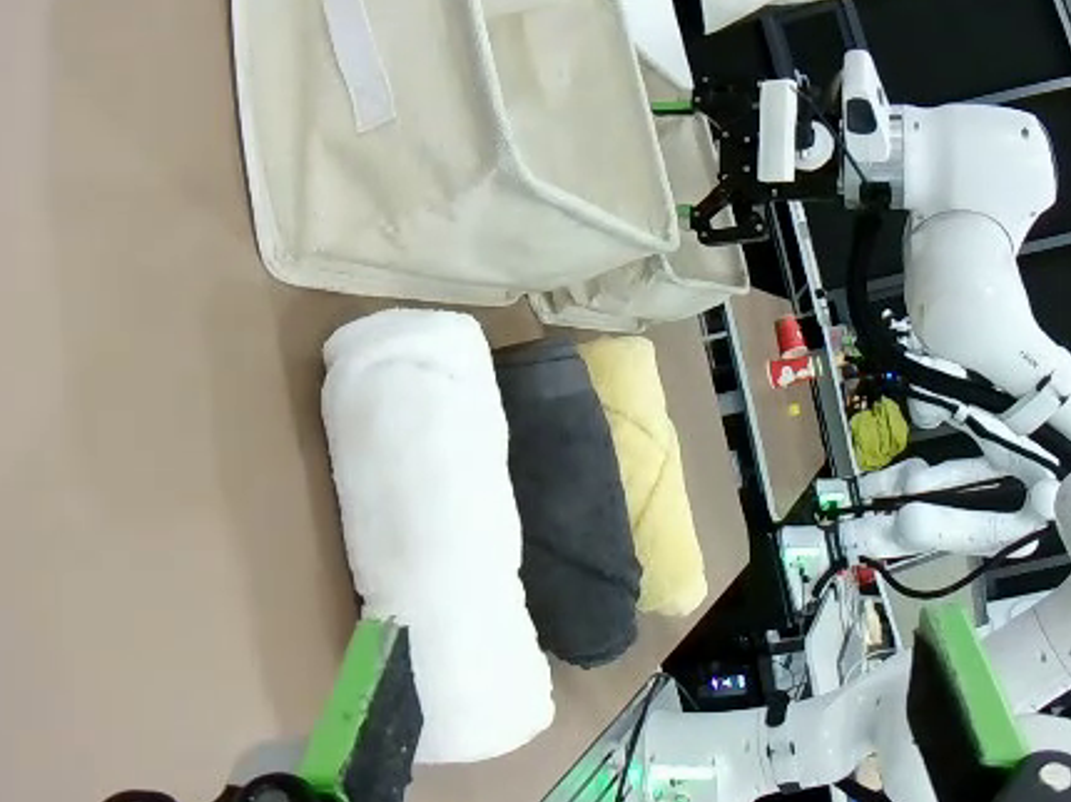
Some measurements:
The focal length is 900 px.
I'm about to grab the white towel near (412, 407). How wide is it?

8.2 cm

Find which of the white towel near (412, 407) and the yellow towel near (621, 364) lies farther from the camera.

The yellow towel

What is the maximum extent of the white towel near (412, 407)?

20.7 cm

